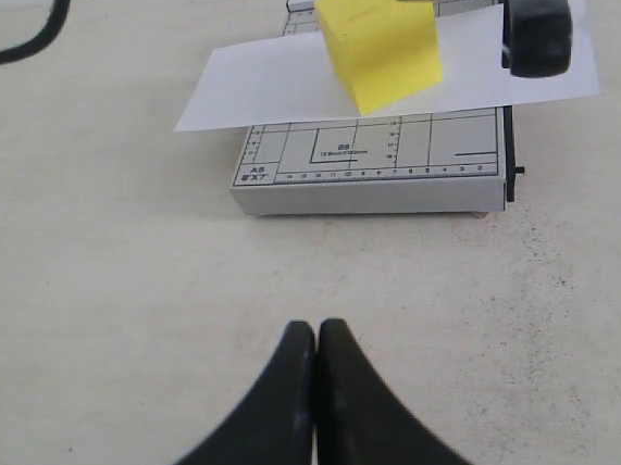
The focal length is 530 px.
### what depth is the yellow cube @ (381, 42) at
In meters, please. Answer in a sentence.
The yellow cube @ (381, 42) has a depth from the camera of 0.331 m.

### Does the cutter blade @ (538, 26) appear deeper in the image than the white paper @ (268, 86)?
No

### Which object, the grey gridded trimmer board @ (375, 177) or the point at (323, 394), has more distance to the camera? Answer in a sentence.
Ranking the grey gridded trimmer board @ (375, 177) and the point at (323, 394) by depth, the farther comes out as the grey gridded trimmer board @ (375, 177).

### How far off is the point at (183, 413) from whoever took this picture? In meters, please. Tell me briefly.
The depth of the point at (183, 413) is 0.322 m.

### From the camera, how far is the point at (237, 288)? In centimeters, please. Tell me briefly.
The point at (237, 288) is at a depth of 36.2 cm.

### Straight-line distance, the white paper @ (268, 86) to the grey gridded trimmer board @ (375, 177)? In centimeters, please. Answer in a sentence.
A string stretched from the white paper @ (268, 86) to the grey gridded trimmer board @ (375, 177) would measure 14.0 cm.

